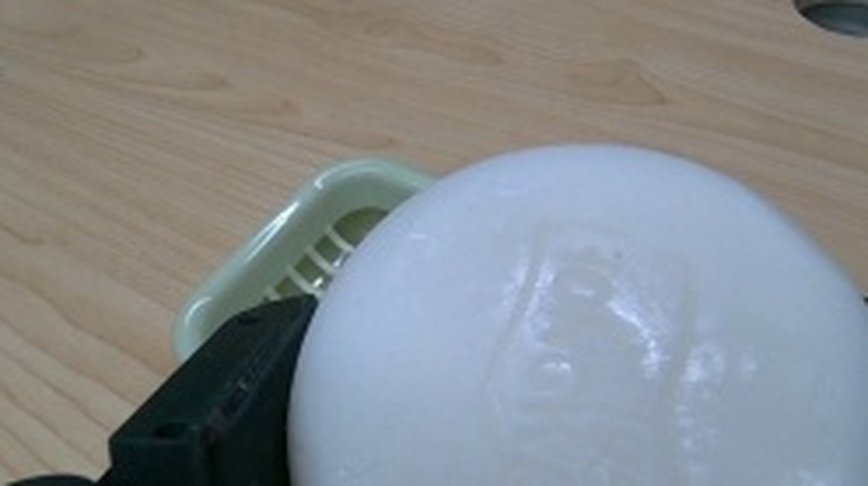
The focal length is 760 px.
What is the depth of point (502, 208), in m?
0.081
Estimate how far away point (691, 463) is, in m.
0.069
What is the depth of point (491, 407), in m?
0.071
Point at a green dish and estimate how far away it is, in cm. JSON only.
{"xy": [302, 239], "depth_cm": 22.0}
